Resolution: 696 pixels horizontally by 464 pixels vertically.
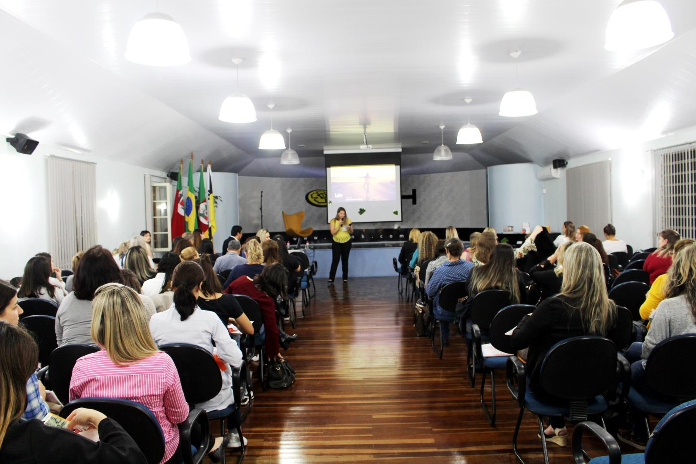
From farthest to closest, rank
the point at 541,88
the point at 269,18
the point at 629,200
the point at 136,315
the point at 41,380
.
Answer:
the point at 629,200, the point at 541,88, the point at 269,18, the point at 41,380, the point at 136,315

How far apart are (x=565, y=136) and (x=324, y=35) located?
6.87 meters

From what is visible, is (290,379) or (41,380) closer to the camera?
(41,380)

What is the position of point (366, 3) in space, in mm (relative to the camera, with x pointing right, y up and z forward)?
(150, 1877, 4090)

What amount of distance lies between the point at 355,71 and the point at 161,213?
6.06 metres

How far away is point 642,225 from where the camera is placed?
8.41 m

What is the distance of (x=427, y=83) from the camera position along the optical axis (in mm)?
6855

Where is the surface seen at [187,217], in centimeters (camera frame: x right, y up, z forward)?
(-328, 29, 1019)

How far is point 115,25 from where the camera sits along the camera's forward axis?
4.42 meters

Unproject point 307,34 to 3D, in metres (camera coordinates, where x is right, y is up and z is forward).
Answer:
(-0.39, 1.89, 4.76)

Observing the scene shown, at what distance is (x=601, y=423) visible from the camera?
289cm

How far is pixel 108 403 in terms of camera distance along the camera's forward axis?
1.74 meters

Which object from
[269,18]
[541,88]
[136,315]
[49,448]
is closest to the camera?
[49,448]

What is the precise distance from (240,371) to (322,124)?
7307mm

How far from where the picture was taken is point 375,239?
1614 centimetres

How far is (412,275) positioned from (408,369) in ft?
9.70

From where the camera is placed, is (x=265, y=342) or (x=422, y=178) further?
(x=422, y=178)

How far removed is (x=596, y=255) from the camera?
268cm

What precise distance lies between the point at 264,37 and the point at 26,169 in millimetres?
3700

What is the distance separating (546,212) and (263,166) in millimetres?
8452

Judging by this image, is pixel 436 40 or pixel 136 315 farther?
pixel 436 40

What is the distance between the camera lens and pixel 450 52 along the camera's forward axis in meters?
5.51

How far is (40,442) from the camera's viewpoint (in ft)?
4.01
